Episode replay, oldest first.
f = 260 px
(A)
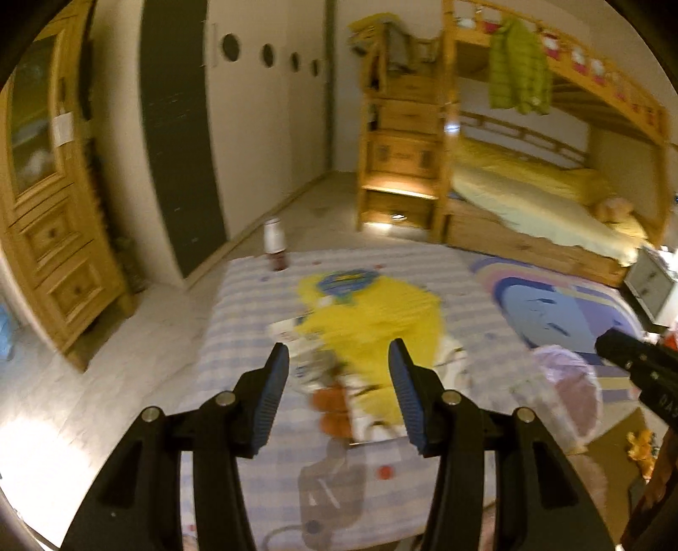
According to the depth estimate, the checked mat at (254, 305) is 38.8 cm from the camera.
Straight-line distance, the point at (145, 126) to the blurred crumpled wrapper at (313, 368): 101.8 cm.
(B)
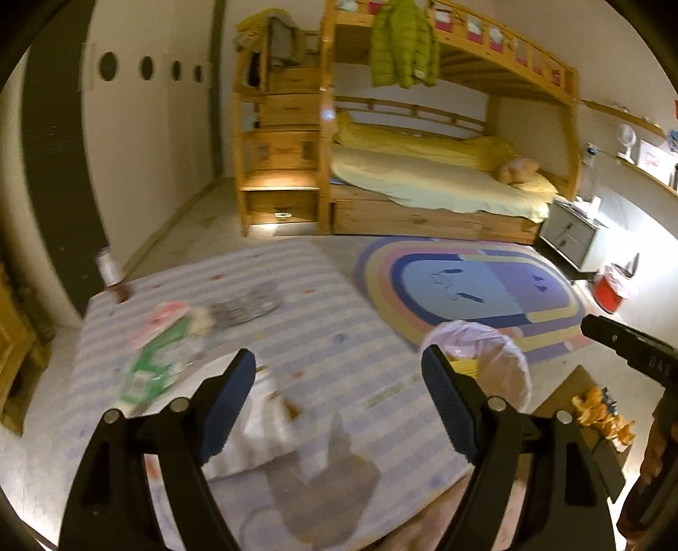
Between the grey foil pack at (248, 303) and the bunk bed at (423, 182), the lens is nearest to the grey foil pack.
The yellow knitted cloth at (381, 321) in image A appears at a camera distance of 21.2 cm.
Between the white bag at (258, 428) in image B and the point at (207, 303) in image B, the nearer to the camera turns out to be the white bag at (258, 428) in image B.
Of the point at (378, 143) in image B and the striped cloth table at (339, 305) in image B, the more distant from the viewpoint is the point at (378, 143) in image B.
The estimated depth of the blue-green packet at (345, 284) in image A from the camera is 25.3 cm.
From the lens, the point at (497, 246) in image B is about 148.4 cm away.
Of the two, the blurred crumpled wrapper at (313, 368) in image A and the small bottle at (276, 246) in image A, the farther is the small bottle.
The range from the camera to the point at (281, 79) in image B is 163.3 cm.
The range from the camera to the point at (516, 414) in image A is 6.2 cm.
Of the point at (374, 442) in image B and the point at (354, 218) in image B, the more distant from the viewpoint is the point at (354, 218) in image B.
